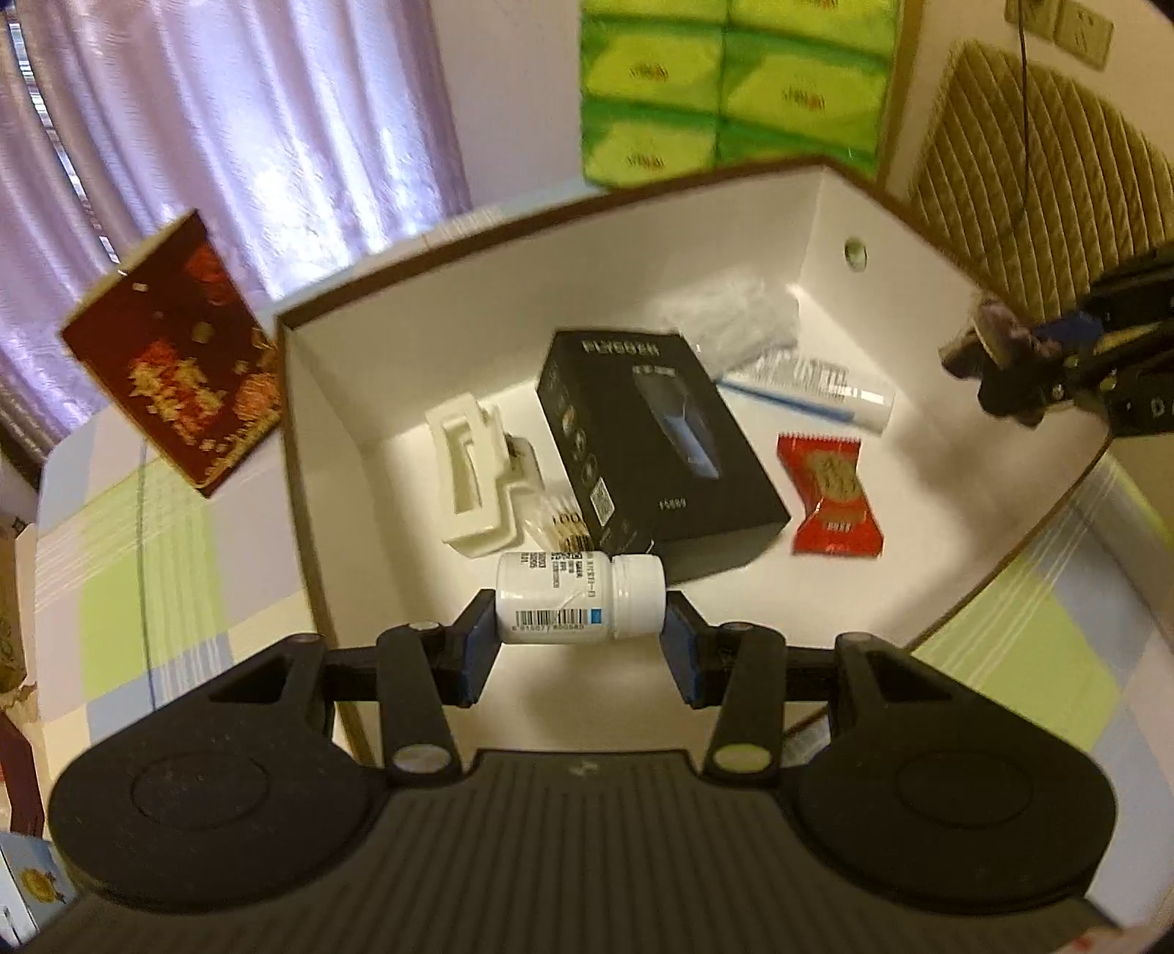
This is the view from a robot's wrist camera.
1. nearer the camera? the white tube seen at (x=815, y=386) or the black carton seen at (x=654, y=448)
The black carton
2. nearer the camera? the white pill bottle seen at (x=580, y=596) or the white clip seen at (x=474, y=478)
The white pill bottle
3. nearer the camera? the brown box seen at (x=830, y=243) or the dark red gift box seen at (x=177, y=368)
The dark red gift box
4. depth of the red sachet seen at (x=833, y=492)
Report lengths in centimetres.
26.0 centimetres
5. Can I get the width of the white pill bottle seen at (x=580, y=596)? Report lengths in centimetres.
2.5 centimetres
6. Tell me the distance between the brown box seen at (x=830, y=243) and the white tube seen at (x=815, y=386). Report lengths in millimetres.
115 millimetres
